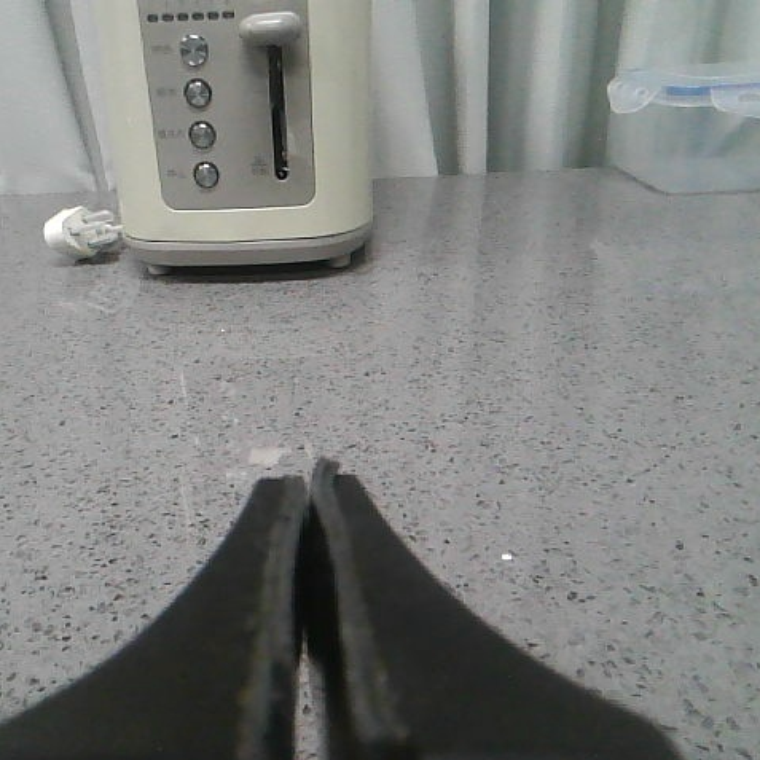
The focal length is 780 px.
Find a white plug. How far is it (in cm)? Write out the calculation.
Location: (78, 231)
Opposite edges: (82, 207), (82, 257)
Size in the image = 257 − 207 = 50 px
Actual size ≈ 3.2 cm
Distance = focal length × actual size ÷ size in the image = 780 × 3.2 ÷ 50 = 49.9 cm
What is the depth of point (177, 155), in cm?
41.4
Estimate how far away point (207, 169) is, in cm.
41.5
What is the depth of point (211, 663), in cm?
7.0
